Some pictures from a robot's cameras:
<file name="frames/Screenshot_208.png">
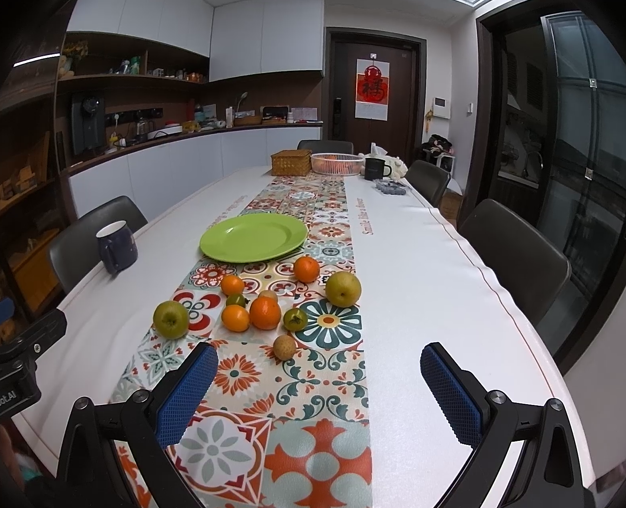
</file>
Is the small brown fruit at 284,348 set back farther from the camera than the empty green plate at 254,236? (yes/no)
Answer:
no
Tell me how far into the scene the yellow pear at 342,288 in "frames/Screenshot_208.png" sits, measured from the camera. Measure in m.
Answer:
0.306 m
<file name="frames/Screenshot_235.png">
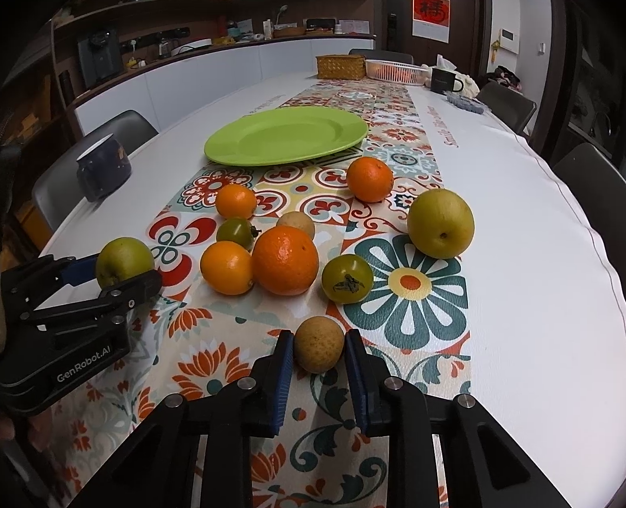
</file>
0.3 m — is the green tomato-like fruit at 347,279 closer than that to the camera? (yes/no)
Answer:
yes
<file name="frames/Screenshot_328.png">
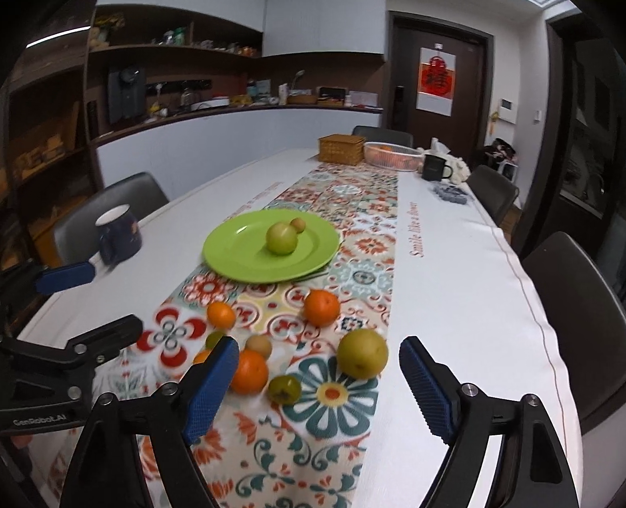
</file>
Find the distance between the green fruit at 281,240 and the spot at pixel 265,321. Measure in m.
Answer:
0.132 m
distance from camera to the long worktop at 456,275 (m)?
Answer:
0.352 m
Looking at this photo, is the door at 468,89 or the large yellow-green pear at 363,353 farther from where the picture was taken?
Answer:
the door
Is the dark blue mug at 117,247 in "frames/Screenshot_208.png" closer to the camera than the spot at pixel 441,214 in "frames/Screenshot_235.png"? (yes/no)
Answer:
no
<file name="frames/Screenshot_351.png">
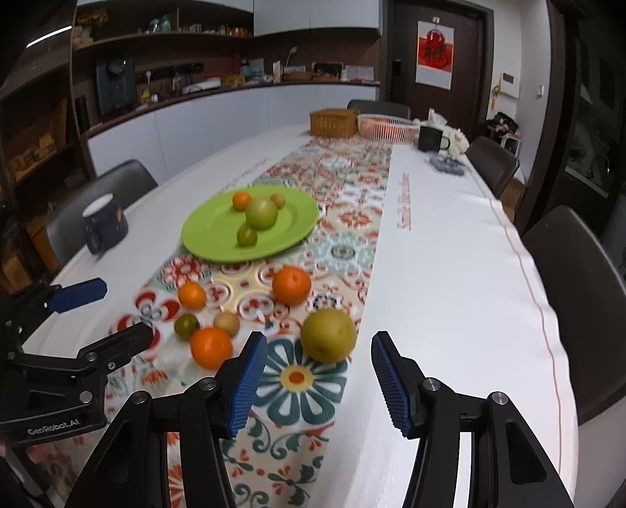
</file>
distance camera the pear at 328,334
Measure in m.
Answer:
0.183 m
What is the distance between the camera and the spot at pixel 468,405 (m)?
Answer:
0.062 m
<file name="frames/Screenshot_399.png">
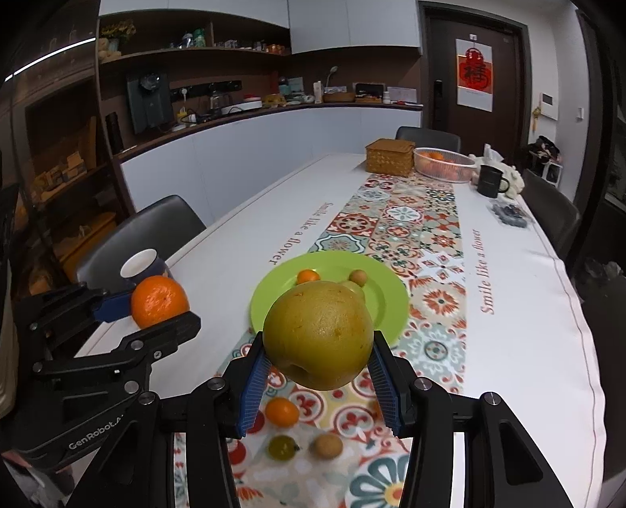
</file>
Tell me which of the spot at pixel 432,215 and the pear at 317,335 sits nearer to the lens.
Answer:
the pear at 317,335
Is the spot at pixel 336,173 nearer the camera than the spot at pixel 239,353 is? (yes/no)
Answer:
no
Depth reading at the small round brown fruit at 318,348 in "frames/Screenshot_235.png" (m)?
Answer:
0.105 m
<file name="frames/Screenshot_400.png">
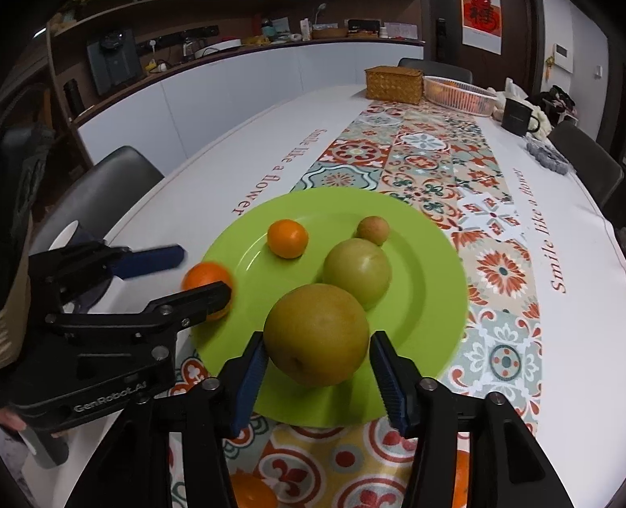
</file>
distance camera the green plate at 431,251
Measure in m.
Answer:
0.186 m
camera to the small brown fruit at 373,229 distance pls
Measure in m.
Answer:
0.200 m
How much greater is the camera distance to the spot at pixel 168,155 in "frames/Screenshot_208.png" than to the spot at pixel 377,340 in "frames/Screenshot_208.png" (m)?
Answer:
0.987 m
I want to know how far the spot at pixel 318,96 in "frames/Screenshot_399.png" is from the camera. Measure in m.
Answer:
1.753 m
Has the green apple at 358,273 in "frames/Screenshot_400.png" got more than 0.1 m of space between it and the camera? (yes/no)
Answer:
yes
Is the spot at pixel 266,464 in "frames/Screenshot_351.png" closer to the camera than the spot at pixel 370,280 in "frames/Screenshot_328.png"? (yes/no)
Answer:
yes
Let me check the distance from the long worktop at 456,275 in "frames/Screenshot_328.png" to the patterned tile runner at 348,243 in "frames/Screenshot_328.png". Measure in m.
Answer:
0.191 m
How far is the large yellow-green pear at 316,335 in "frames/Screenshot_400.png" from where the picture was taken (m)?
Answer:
0.085 m
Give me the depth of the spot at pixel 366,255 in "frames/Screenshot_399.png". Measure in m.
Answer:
0.440 m
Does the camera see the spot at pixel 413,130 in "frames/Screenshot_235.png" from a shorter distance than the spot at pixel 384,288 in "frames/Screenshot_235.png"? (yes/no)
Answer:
no
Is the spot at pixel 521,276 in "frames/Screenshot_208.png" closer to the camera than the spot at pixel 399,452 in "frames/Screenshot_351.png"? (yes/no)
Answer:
no
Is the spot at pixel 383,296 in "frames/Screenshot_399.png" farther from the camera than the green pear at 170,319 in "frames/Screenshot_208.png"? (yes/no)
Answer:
yes
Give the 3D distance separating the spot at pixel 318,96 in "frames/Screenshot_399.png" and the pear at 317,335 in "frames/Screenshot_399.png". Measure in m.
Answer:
2.144 m
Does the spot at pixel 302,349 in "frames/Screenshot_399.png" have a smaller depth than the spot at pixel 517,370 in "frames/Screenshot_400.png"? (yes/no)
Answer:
yes
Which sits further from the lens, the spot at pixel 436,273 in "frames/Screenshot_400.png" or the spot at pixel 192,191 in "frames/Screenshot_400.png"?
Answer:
the spot at pixel 192,191 in "frames/Screenshot_400.png"
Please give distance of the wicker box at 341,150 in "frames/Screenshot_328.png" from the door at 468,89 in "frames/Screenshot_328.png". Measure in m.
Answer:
1.881 m
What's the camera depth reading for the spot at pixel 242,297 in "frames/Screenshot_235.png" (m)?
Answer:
0.152 m
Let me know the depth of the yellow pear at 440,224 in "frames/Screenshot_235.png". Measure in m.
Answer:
0.136 m
